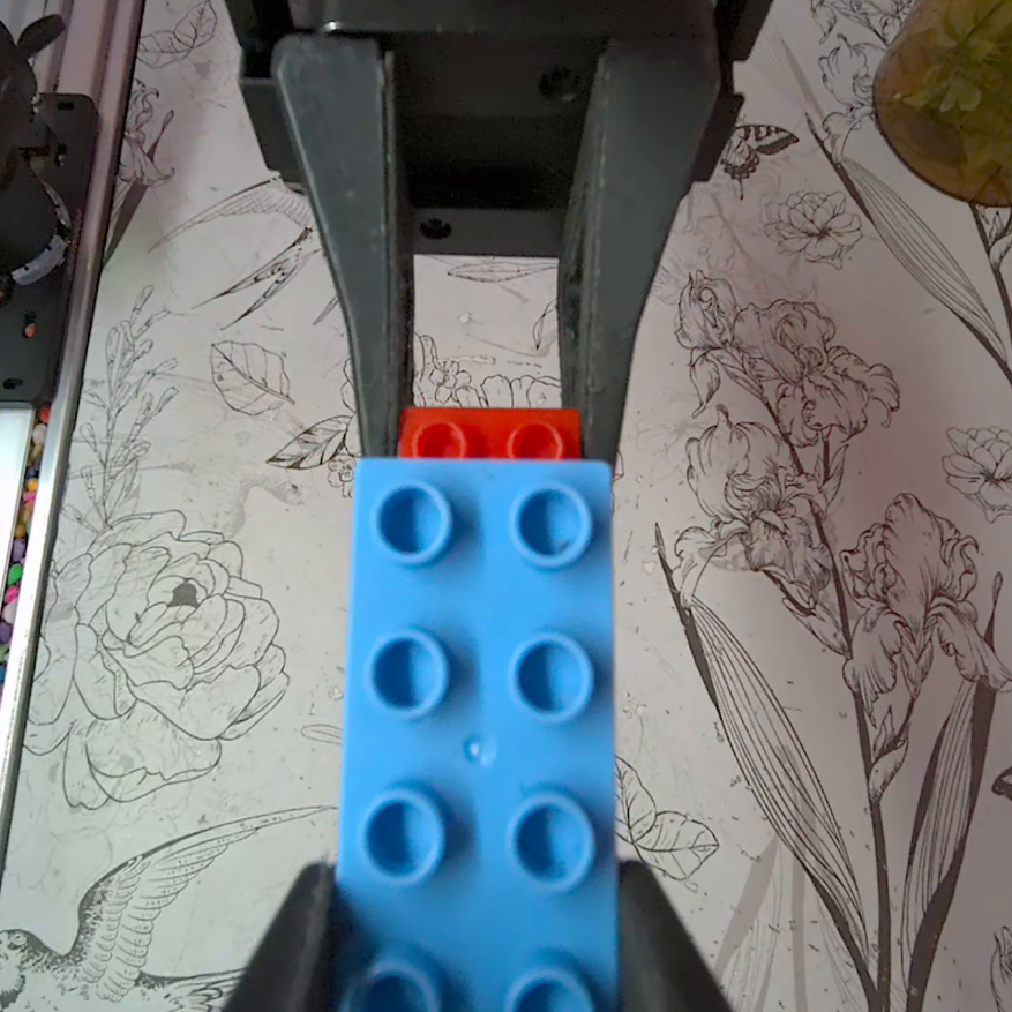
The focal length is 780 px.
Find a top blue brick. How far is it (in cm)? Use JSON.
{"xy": [480, 651], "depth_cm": 8.9}
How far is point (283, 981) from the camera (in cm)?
7.5
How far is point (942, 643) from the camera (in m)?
0.426
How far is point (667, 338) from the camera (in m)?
0.474
